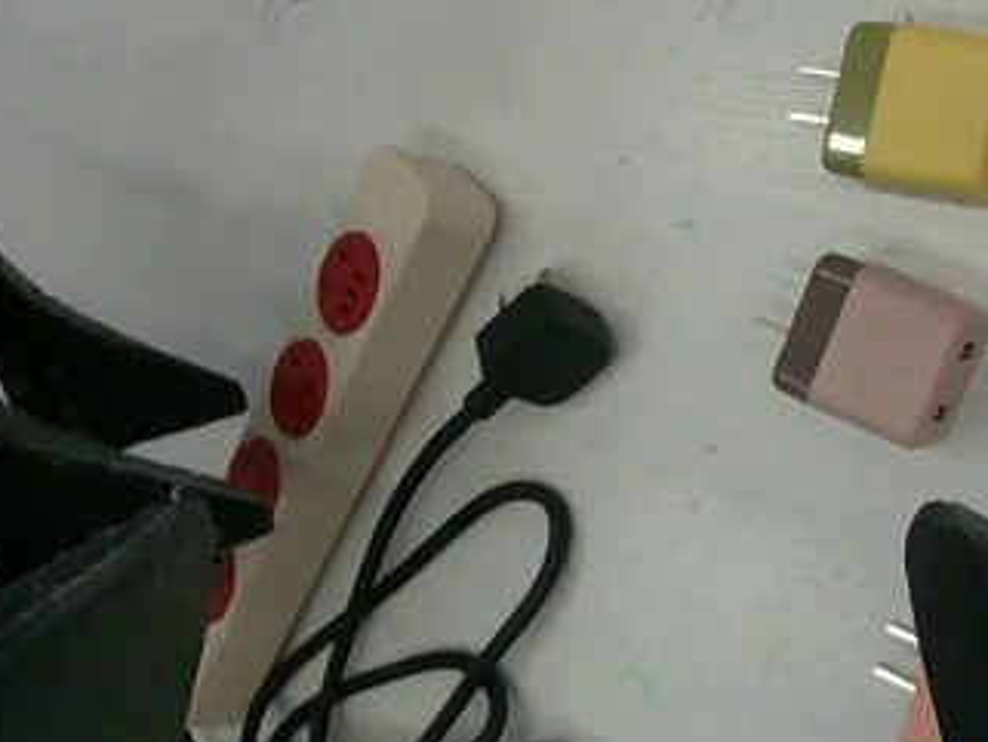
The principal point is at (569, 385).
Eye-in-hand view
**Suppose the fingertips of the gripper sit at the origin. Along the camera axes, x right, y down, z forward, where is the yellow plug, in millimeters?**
(93, -90, 158)

